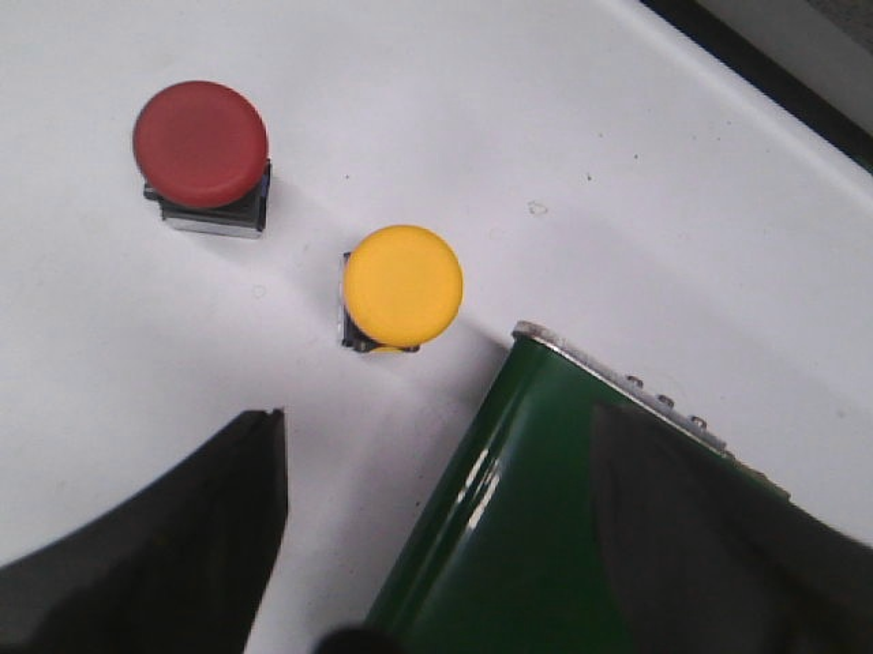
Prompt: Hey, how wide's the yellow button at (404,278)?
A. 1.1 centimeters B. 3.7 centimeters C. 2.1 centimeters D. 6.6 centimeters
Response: B. 3.7 centimeters

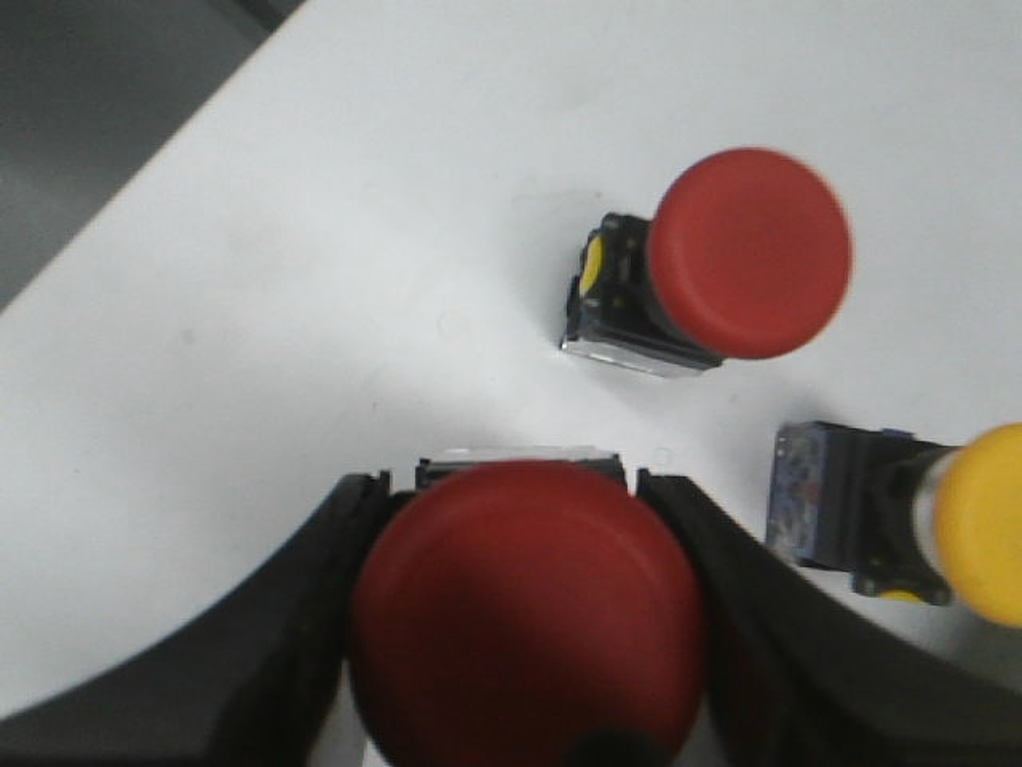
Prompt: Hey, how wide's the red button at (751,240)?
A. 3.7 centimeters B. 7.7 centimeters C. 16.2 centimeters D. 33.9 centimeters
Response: A. 3.7 centimeters

